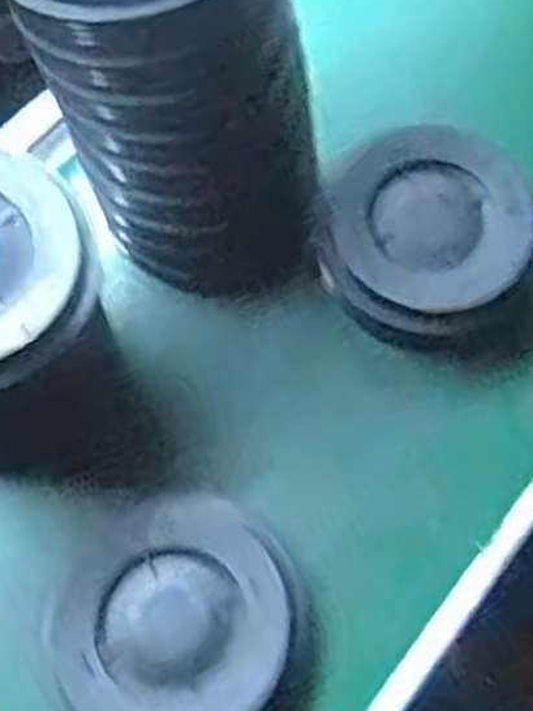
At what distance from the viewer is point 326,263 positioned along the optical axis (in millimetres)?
545

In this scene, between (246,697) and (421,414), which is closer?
(246,697)

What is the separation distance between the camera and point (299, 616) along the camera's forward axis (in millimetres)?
501

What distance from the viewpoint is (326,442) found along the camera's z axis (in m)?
0.550

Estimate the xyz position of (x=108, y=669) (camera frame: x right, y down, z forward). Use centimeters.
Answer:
(-7.1, 14.4, 48.8)

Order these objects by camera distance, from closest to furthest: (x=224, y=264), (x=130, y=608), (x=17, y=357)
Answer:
(x=17, y=357)
(x=130, y=608)
(x=224, y=264)

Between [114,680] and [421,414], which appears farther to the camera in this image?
[421,414]

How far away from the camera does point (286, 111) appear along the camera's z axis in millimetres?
512

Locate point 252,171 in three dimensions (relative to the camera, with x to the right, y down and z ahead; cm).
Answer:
(-0.7, -9.5, 52.2)

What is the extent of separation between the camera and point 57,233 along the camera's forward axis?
45.8 cm

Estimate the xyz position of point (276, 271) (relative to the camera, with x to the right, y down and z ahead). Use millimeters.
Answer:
(6, -46, 553)

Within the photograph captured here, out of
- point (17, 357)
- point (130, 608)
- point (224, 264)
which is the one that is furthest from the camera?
point (224, 264)

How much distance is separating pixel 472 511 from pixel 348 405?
0.282ft

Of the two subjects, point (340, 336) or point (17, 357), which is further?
point (340, 336)

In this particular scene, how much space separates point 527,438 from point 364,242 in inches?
5.55

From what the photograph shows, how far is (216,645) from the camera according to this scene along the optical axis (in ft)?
1.616

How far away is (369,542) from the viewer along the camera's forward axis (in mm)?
537

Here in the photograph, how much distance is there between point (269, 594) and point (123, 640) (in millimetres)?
70

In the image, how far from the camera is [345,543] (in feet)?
1.764

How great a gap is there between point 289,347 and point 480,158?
0.148 meters

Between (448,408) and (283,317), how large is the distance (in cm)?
10.3

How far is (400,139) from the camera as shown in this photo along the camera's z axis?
542 millimetres

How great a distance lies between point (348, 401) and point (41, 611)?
0.186m
